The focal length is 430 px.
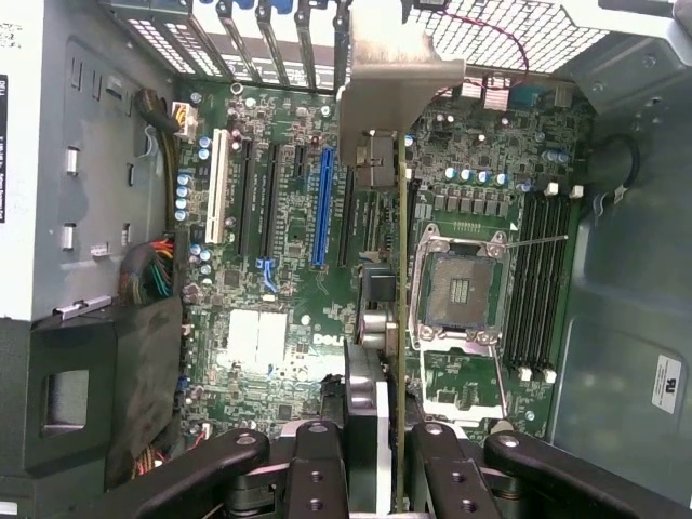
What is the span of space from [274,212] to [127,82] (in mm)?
128

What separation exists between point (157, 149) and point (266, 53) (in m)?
0.109

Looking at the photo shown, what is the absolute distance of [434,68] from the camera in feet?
0.304

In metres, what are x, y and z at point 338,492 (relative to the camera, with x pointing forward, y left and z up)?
(0.078, 0.001, -0.042)

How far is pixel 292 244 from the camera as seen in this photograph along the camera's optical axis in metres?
0.338

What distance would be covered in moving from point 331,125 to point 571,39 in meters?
0.169

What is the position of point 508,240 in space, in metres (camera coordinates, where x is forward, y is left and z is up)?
(0.343, -0.132, 0.019)

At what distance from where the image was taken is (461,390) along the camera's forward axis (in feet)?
1.159

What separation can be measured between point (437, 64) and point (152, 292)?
0.882ft

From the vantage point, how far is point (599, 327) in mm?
306

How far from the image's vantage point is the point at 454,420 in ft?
0.987

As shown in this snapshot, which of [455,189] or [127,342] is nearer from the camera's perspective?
[127,342]

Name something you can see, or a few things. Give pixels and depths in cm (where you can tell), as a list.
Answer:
- gpu (400, 270)
- motherboard (270, 324): 33.9 cm

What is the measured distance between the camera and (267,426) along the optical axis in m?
0.351

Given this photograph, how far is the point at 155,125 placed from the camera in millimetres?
273

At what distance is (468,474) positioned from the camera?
85 millimetres

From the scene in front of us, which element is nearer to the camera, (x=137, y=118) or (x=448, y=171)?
(x=137, y=118)
